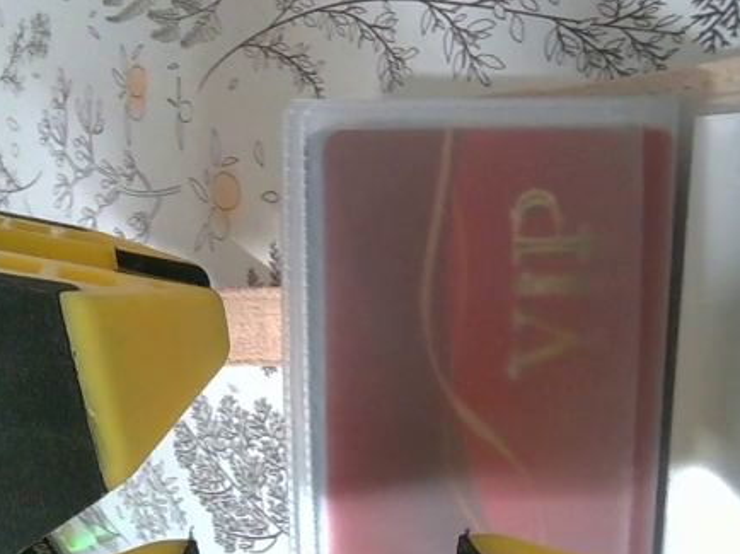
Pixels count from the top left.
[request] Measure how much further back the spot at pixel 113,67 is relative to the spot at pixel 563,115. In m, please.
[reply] 0.122
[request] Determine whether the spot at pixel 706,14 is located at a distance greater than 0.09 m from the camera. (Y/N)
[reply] Y
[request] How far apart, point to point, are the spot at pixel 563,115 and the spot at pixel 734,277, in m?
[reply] 0.039
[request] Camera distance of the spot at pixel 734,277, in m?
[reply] 0.111
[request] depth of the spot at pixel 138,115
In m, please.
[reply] 0.218
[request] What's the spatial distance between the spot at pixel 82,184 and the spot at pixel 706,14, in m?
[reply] 0.212
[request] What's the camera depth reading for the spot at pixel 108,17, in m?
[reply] 0.225
